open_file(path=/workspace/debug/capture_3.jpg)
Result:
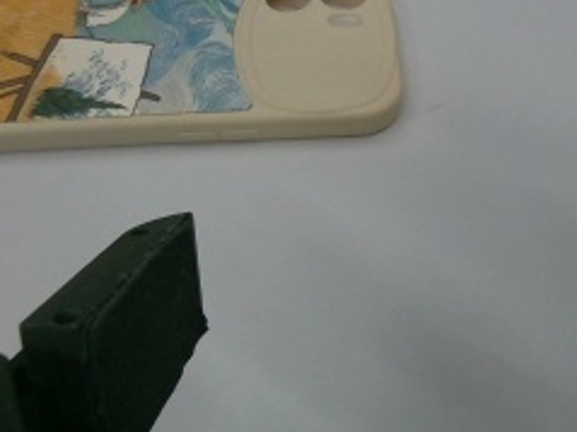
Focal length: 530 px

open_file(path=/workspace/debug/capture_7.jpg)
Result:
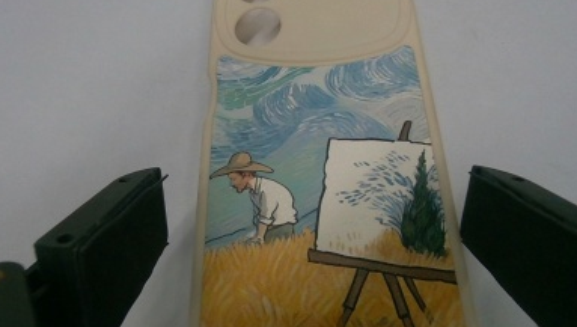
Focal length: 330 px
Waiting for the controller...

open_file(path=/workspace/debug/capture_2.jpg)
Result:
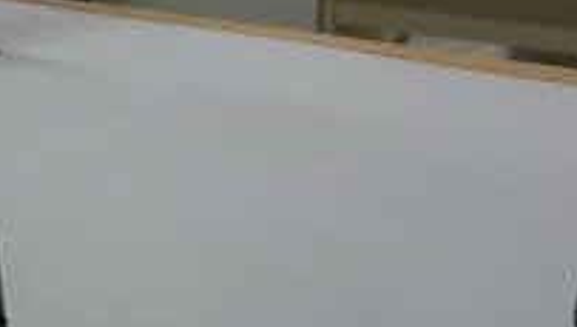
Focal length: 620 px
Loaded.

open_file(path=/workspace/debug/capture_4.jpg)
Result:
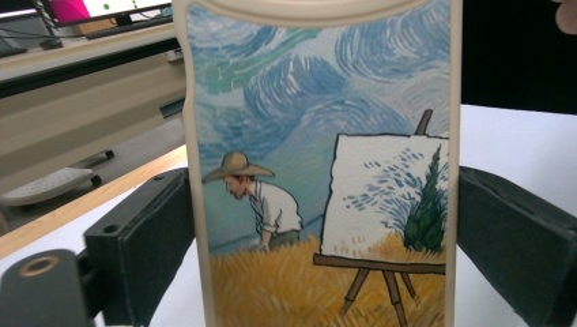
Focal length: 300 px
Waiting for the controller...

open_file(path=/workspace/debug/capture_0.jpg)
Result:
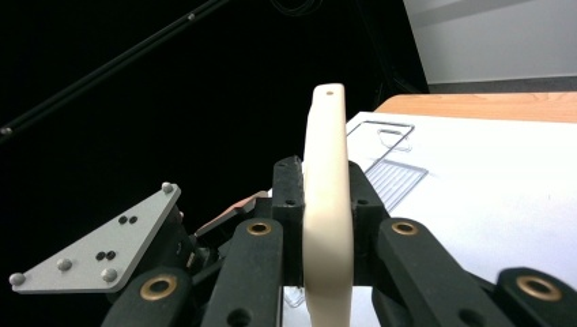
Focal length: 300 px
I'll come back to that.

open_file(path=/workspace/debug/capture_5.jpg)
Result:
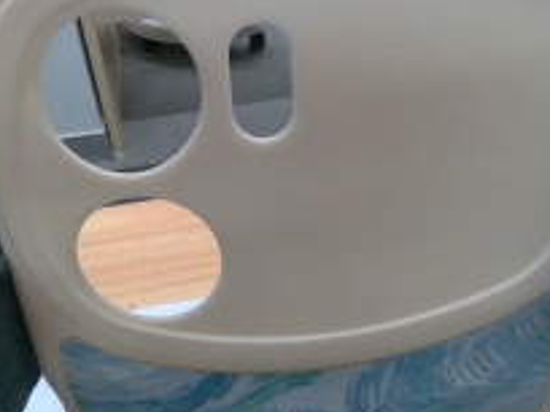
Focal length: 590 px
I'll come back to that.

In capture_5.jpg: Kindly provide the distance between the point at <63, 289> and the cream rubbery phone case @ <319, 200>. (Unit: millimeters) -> 34 mm or so.
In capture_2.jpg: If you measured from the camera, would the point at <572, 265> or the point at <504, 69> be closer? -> The point at <572, 265> is closer to the camera.
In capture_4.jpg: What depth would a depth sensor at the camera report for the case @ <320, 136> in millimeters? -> Approximately 80 mm.
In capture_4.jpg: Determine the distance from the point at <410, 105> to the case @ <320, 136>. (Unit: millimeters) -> About 26 mm.
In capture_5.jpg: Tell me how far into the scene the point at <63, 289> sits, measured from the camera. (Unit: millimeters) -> 72 mm from the camera.
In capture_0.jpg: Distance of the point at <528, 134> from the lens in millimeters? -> Depth: 358 mm.
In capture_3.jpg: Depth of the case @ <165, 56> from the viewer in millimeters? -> I'd estimate 198 mm.
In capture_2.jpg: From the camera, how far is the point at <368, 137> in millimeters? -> Roughly 337 mm.
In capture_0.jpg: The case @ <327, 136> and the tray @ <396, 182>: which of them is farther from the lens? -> The tray is deeper.
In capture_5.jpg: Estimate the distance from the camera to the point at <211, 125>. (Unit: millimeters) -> Its depth is about 64 mm.
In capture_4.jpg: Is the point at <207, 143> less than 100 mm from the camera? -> Yes.
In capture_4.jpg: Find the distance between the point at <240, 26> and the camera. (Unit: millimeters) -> It's roughly 78 mm from the lens.
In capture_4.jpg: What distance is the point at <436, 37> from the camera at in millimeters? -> 77 mm.
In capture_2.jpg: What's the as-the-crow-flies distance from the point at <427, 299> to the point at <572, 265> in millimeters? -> Roughly 62 mm.
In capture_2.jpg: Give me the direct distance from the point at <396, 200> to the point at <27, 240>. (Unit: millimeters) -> It comes to 160 mm.
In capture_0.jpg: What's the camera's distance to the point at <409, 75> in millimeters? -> Approximately 1526 mm.
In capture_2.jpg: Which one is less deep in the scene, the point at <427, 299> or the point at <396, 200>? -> The point at <427, 299>, it seems.
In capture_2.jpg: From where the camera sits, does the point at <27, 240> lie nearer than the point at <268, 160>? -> Yes.
